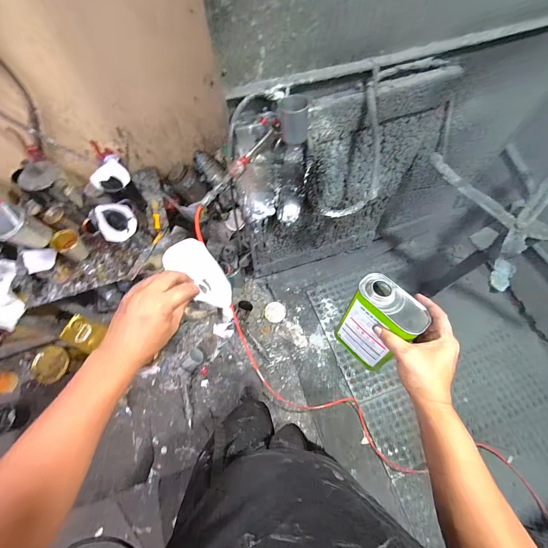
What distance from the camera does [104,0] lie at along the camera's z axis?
0.798m

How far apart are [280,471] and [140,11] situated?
4.124 ft

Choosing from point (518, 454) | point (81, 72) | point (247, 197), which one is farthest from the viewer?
point (518, 454)

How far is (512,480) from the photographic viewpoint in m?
1.154

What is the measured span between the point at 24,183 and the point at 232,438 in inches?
35.95

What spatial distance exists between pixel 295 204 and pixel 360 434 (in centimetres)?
109.8

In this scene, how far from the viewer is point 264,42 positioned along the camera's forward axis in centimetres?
58.9

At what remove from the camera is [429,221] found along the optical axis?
1552 millimetres

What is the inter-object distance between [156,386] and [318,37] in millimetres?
1488

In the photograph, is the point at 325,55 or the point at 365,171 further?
the point at 365,171

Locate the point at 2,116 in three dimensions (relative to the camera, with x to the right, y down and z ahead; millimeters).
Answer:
(-914, -530, 913)

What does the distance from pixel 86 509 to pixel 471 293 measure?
208.2 cm

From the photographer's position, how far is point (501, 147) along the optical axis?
126.0 centimetres

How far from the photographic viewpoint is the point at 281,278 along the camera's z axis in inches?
61.75

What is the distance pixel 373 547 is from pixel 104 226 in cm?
101.5

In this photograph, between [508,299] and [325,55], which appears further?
[508,299]

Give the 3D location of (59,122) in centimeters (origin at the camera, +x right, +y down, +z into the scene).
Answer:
(-76.2, -54.0, 96.2)

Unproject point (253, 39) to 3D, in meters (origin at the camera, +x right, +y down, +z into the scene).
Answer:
(-0.044, -0.498, 0.574)

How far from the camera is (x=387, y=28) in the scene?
666 millimetres

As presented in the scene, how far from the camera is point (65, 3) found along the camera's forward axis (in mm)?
765

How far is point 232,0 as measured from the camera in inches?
20.07

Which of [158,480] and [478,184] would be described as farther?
[478,184]

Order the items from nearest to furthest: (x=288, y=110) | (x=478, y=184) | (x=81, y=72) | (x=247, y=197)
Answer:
1. (x=288, y=110)
2. (x=247, y=197)
3. (x=81, y=72)
4. (x=478, y=184)
